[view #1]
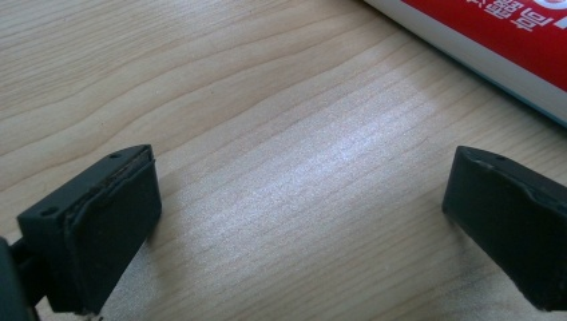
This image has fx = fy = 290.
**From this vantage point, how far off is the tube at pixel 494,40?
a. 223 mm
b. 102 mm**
b

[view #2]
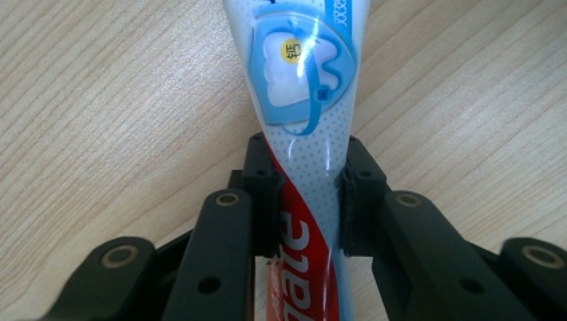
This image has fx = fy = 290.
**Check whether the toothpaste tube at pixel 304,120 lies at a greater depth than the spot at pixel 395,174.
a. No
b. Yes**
a

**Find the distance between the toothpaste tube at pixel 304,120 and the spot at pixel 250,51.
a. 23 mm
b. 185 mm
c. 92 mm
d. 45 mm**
a

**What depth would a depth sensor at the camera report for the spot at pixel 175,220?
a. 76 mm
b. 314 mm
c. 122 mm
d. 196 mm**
c

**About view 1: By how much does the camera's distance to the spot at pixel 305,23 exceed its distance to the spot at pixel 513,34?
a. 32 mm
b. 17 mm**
a

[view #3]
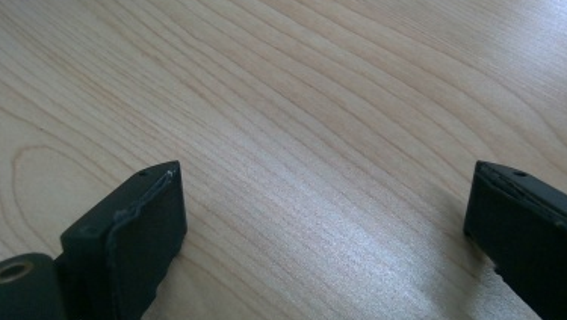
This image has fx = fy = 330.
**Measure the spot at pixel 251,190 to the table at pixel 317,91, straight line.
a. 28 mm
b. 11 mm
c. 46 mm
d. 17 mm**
c

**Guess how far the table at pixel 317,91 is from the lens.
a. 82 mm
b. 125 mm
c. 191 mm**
b

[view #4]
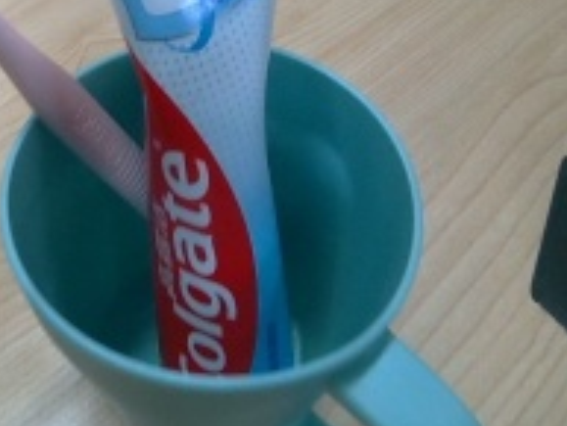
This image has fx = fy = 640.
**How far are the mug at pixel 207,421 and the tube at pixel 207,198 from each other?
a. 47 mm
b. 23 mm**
a

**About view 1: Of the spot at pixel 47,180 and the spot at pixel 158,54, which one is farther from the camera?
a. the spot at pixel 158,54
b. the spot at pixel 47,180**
a

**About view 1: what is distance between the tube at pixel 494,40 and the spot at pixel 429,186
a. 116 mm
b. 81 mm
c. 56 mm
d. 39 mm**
c

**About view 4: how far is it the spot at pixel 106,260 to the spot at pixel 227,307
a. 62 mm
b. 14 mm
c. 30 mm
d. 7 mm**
a

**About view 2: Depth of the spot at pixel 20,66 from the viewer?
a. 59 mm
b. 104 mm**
b

